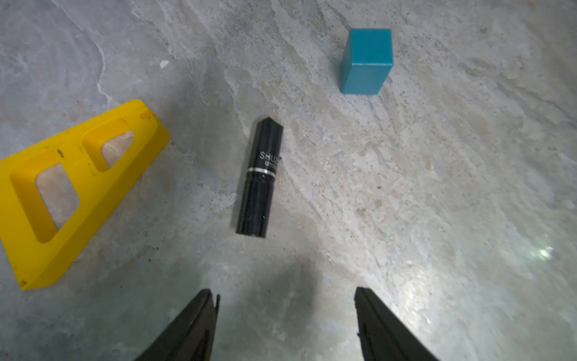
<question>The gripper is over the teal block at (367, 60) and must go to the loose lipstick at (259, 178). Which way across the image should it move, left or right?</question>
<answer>left</answer>
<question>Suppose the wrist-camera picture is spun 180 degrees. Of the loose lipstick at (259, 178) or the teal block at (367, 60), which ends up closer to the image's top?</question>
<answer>the loose lipstick</answer>
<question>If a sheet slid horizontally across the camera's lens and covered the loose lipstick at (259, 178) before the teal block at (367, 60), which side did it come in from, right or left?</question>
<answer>left</answer>
